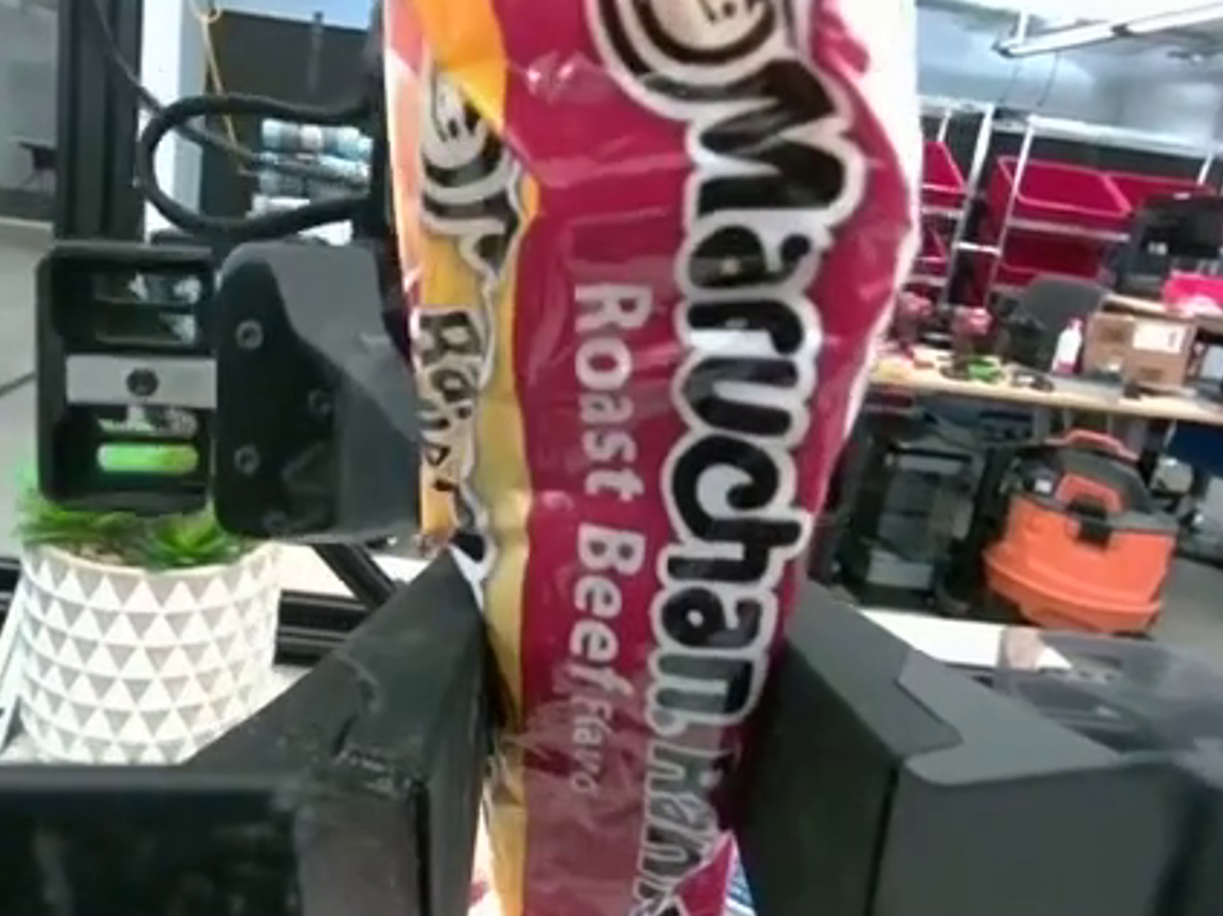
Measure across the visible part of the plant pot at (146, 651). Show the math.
True size ≈ 12.4 cm
Edge pixels: (18, 655), (273, 655)
Size in the image = 273 − 18 = 255 px
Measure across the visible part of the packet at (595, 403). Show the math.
True size ≈ 3.4 cm
Edge pixels: (420, 411), (862, 393)
Size in the image = √((862 − 420)² + (411 − 393)²) = 442 px
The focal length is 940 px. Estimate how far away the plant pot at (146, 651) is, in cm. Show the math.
Depth = focal length × true size / size in the image = 940 × 12.4 / 255 = 45.7 cm
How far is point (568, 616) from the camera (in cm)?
7.6
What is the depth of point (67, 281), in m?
0.19
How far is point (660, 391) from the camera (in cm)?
6.5
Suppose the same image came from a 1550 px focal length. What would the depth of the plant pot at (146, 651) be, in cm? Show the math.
Depth = focal length × true size / size in the image = 1550 × 12.4 / 255 = 75.4 cm
